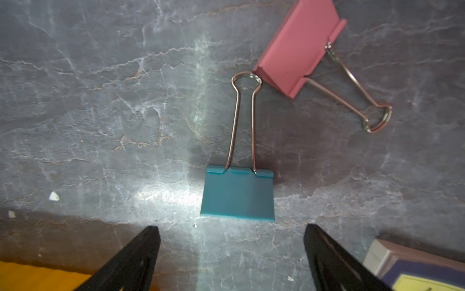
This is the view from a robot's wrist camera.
Operator: If a laser pointer held at the teal clip @ (238, 189) put its dot on the pink binder clip @ (312, 25), in which direction across the image was it shining, right or left?
Robot: right
Operator: From the camera's view, which way, right or left, would the pink binder clip @ (312, 25) need to slide to meet the gripper?
Robot: left
